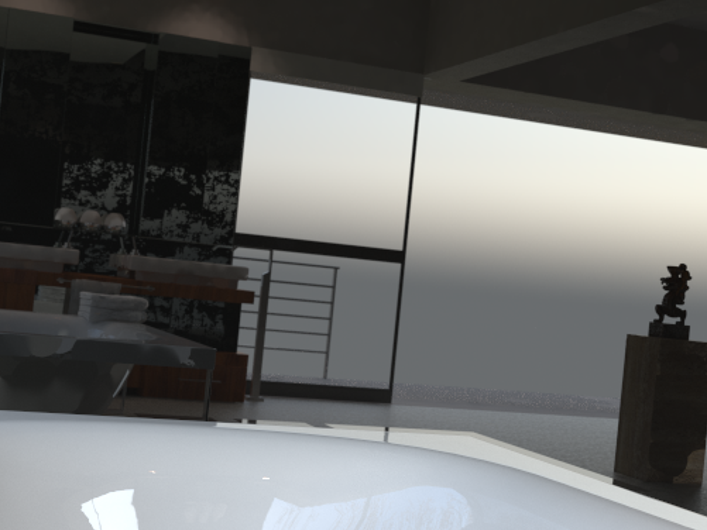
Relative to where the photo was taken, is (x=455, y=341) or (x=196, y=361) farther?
(x=455, y=341)

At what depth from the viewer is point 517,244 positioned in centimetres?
408

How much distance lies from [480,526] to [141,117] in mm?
1910

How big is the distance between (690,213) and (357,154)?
1236 mm

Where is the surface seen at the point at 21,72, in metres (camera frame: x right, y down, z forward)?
(-0.93, -0.54, 3.54)

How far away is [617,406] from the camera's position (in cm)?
422

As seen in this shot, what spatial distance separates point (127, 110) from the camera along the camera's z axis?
143 inches

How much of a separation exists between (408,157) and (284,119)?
0.42m

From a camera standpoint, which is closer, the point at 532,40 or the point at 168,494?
the point at 168,494

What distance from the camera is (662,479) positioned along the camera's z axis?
429cm

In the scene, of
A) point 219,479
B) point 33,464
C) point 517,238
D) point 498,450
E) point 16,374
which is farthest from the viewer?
point 517,238

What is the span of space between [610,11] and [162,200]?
164 cm

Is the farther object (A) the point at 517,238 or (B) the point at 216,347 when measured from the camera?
(A) the point at 517,238

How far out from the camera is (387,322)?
12.9ft

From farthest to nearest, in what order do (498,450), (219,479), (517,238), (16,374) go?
(517,238) → (16,374) → (498,450) → (219,479)

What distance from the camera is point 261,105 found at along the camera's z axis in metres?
3.78

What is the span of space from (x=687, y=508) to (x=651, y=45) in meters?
1.60

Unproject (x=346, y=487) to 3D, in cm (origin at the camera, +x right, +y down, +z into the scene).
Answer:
(-1, 42, 238)

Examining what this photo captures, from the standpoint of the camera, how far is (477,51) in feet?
13.2

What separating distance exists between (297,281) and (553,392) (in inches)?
38.1

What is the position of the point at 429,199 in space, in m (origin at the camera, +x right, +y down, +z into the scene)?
(0.24, -0.21, 3.97)

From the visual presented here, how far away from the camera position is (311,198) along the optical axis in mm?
3836

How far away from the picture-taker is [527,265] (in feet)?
13.4
